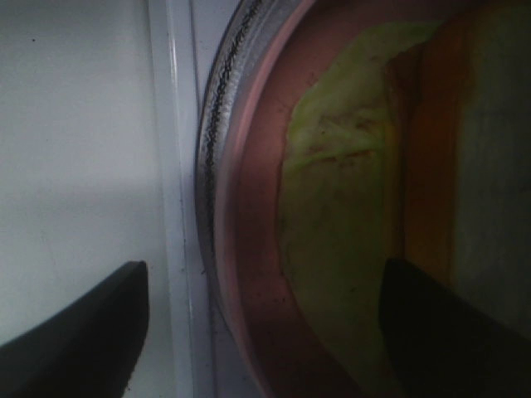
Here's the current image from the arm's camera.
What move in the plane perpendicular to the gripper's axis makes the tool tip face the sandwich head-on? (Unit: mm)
33 millimeters right and 5 millimeters up.

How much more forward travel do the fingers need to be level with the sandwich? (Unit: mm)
About 41 millimeters.

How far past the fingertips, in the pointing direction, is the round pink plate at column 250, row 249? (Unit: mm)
About 31 millimeters.

